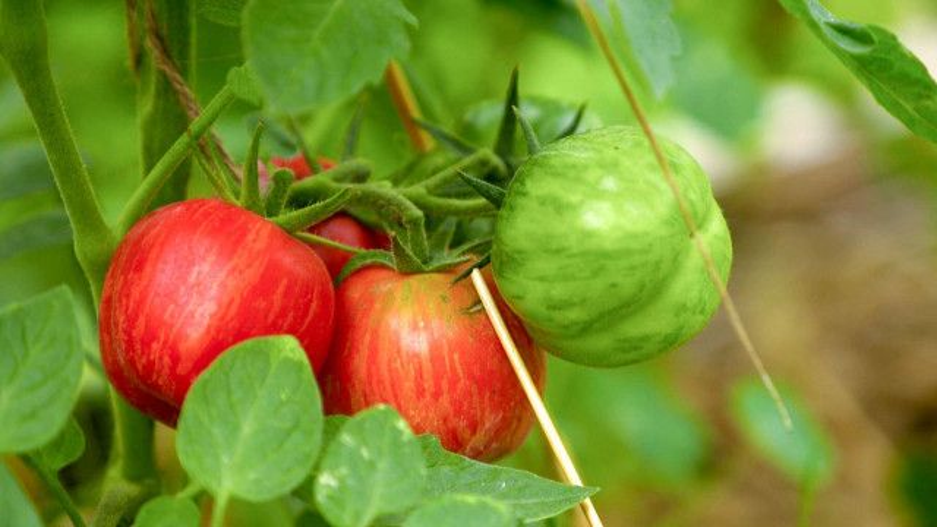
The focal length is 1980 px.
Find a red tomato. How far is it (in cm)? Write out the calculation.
Pixel: (205, 299)
Edge pixels: (103, 340), (314, 252)
Span in the image = sqrt((314 - 103)^2 + (340 - 252)^2) = 229 px
True span: about 5.5 cm
Distance = focal length * true span / span in the image = 1980 * 5.5 / 229 = 47.6 cm
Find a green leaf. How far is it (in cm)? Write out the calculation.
Pixel: (252, 420)
Edge pixels: (220, 496), (287, 337)
Span in the image = sqrt((287 - 220)^2 + (496 - 337)^2) = 173 px
True span: about 3.7 cm
Distance = focal length * true span / span in the image = 1980 * 3.7 / 173 = 42.3 cm
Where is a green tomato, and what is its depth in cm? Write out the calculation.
Pixel: (609, 249)
Edge pixels: (560, 141), (656, 354)
Span in the image = sqrt((656 - 560)^2 + (354 - 141)^2) = 234 px
True span: about 5.7 cm
Distance = focal length * true span / span in the image = 1980 * 5.7 / 234 = 48.2 cm
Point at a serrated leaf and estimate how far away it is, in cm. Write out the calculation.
Pixel: (497, 483)
Edge pixels: (426, 464), (576, 504)
Span in the image = sqrt((576 - 426)^2 + (504 - 464)^2) = 155 px
True span: about 3.5 cm
Distance = focal length * true span / span in the image = 1980 * 3.5 / 155 = 44.7 cm
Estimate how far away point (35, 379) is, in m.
0.409
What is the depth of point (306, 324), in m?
0.480
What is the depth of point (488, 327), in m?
0.507
